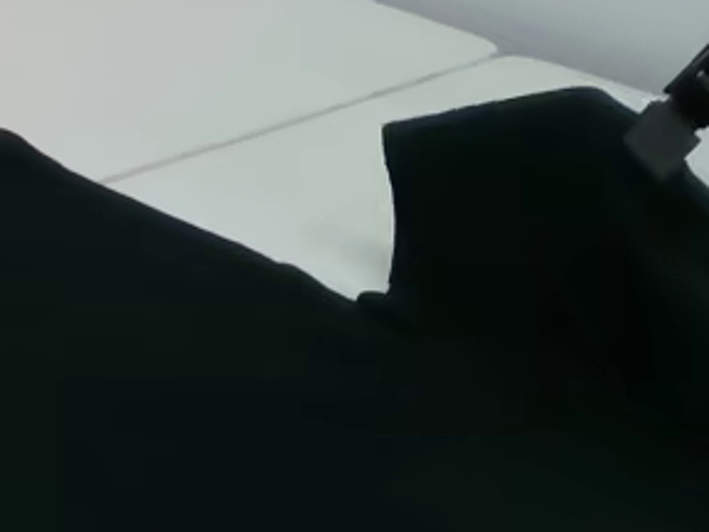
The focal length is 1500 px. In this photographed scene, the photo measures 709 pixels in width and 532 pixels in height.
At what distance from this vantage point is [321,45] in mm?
832

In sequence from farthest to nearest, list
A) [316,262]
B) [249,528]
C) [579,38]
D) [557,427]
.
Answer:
[579,38] → [316,262] → [557,427] → [249,528]

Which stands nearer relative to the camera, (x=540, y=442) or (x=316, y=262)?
(x=540, y=442)

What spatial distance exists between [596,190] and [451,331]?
0.071 m

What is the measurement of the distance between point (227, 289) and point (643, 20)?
16.99 inches

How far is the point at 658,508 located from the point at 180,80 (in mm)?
383

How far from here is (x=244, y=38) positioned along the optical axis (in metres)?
0.819

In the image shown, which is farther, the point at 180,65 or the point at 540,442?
the point at 180,65

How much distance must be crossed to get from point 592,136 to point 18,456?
0.199m

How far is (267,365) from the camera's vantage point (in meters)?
0.473

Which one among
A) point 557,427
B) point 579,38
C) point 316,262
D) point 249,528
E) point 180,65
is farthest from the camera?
point 579,38

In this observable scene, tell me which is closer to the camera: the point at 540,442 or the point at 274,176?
the point at 540,442

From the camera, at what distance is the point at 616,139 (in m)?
0.466

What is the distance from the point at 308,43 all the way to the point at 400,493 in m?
0.457

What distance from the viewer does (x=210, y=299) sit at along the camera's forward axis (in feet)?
1.672

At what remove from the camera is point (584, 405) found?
47.5cm

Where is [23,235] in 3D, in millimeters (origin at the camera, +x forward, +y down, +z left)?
(531, -11, 117)

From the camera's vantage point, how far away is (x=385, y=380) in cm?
47.3

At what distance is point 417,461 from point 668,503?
0.074 m

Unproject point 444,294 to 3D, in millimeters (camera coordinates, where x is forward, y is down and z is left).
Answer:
(506, 10, -30)

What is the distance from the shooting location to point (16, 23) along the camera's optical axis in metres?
0.767

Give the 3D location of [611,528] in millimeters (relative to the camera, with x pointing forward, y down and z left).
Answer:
(419, 74, -72)

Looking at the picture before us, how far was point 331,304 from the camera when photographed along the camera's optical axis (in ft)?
1.685
